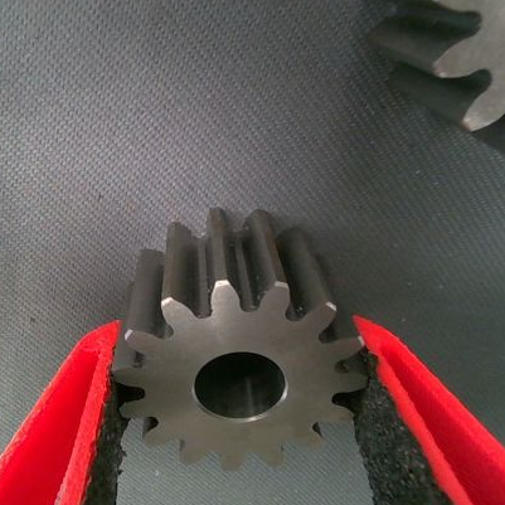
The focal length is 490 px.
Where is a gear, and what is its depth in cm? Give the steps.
Location: (249, 367)
Opposite edges: (166, 240), (283, 452)
Size in the image = √((283 - 166)² + (452 - 240)²) = 242 px
True size ≈ 4.4 cm
Distance from the camera = focal length · true size / size in the image = 490 · 4.4 / 242 = 8.9 cm
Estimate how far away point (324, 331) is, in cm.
8.1
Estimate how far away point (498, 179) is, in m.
0.09
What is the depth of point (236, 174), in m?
0.09
